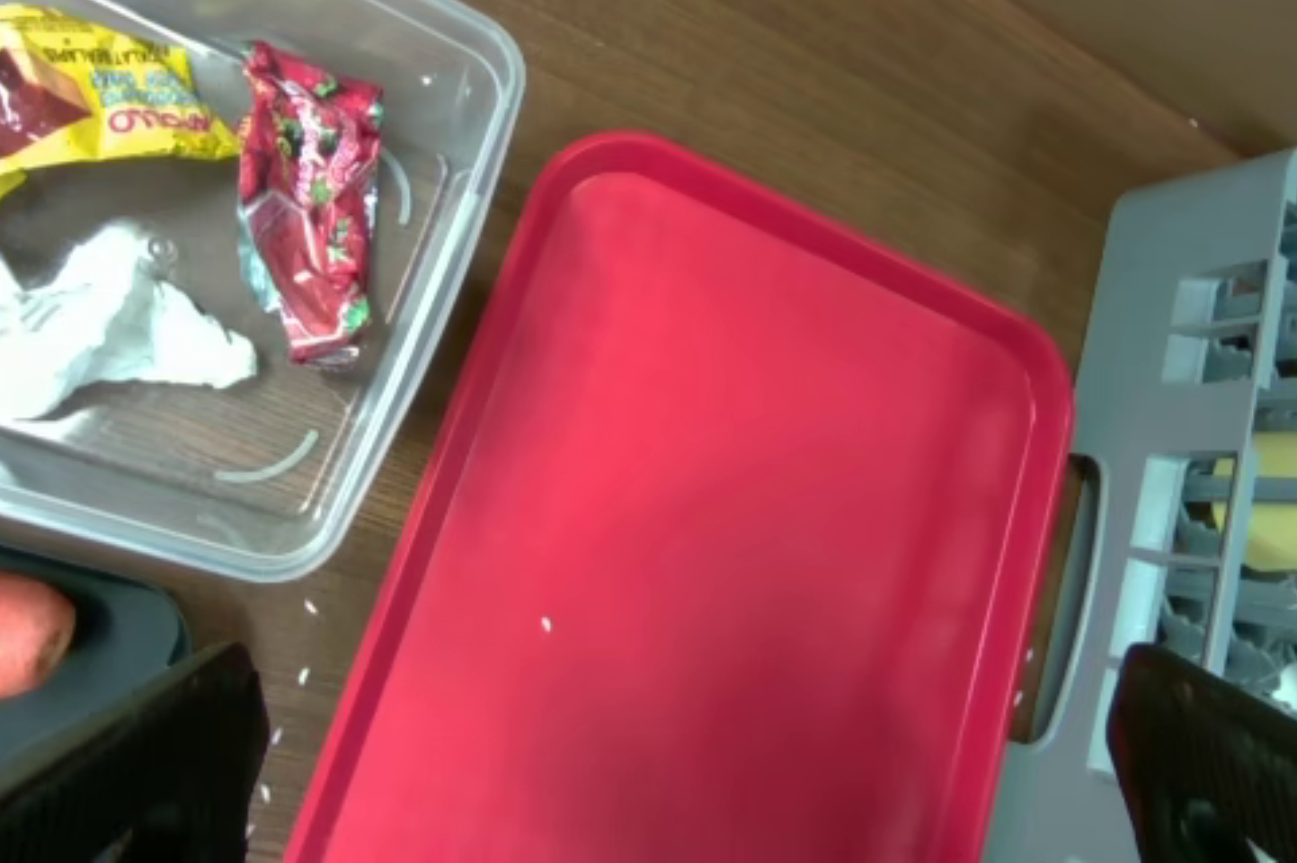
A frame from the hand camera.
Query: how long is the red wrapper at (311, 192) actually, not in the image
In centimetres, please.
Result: 10.9 centimetres
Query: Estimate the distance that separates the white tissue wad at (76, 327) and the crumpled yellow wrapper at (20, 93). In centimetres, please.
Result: 7.6 centimetres
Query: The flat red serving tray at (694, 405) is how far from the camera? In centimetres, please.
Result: 39.4 centimetres
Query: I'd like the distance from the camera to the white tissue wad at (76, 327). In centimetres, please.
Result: 29.6 centimetres
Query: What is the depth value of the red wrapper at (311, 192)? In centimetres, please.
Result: 32.8 centimetres
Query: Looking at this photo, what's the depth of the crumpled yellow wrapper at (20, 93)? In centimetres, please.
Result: 27.0 centimetres
